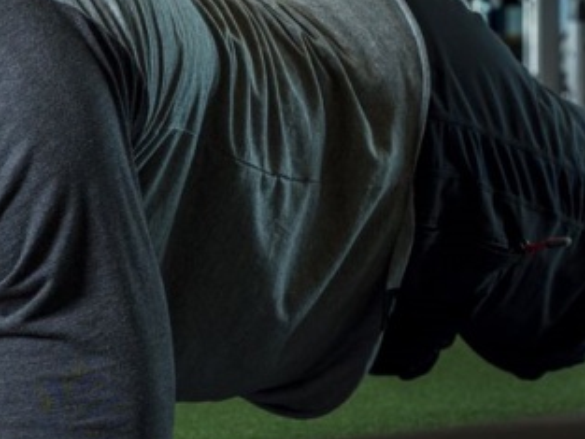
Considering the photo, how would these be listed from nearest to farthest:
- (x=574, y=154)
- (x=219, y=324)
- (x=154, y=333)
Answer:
(x=154, y=333)
(x=219, y=324)
(x=574, y=154)

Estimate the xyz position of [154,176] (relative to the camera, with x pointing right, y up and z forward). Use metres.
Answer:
(-0.09, 0.03, 1.32)

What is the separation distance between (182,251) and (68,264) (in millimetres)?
259

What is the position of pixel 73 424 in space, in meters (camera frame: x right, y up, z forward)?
(-0.13, -0.12, 1.17)

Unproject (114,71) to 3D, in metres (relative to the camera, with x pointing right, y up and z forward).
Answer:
(-0.11, 0.09, 1.23)

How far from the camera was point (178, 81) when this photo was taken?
1.32 m

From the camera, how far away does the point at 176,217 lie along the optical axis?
1.38 m

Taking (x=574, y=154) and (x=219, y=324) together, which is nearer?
(x=219, y=324)

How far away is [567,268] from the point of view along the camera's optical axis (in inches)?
68.2

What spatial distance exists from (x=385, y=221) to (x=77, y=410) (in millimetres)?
457

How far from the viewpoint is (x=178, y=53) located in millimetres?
1327

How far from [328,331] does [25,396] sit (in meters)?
0.47

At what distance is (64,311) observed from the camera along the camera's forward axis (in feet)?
3.77

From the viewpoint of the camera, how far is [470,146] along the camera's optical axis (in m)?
1.62

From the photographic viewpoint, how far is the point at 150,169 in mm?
1314

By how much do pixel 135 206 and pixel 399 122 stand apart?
1.38 ft

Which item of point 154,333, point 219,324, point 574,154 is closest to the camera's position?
point 154,333

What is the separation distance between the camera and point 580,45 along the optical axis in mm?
5312

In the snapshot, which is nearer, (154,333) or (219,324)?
(154,333)

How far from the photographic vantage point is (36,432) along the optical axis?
3.86 feet

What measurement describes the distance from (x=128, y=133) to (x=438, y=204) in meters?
0.40

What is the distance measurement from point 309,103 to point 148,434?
38 centimetres
